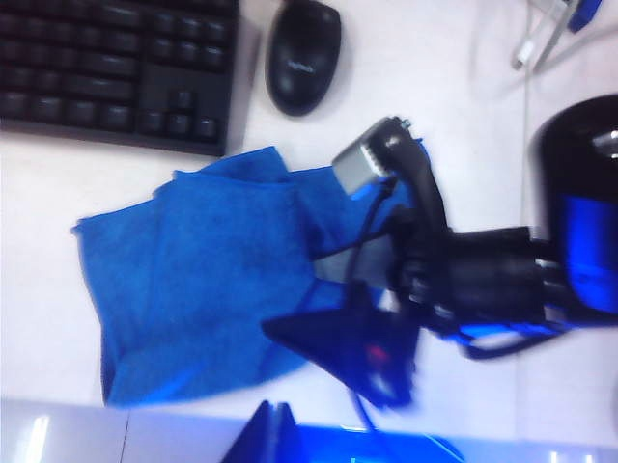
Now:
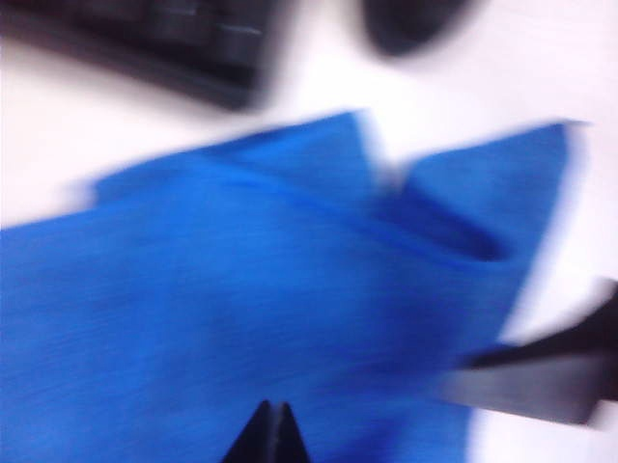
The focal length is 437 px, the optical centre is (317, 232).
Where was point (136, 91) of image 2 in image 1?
[172, 154]
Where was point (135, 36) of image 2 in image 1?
[163, 132]
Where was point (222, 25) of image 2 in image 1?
[196, 122]
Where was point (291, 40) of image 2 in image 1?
[239, 120]
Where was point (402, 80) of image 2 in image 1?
[303, 127]
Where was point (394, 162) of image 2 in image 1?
[303, 168]
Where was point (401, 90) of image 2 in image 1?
[303, 132]
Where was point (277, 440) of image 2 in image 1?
on the gripper
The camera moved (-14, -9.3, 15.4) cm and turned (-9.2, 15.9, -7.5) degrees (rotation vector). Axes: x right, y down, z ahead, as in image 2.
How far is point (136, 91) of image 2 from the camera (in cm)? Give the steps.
In image 1: (172, 154)
Lens distortion: small
Without the rotation = (172, 154) rotated by (9.2, -15.9, 7.5) degrees = (27, 29)
Disparity in x = 27 - 136 = -109 px
Pixels from centre = 27 - 317 = -290 px
Depth = (focal length * move right - pixels from centre * move ahead) / disparity = (437 * (-14) - (-290) * 15.4) / (-109) = (-6118 - (-4466)) / (-109) = -1652 / (-109) = 15.2 cm
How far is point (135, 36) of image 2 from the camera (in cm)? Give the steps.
In image 1: (163, 132)
Lens distortion: small
Without the rotation = (163, 132) rotated by (9.2, -15.9, 7.5) degrees = (16, -1)
Disparity in x = 16 - 135 = -119 px
Pixels from centre = 16 - 317 = -301 px
Depth = (focal length * move right - pixels from centre * move ahead) / disparity = (437 * (-14) - (-301) * 15.4) / (-119) = (-6118 - (-4635.4)) / (-119) = -1482.6 / (-119) = 12.5 cm
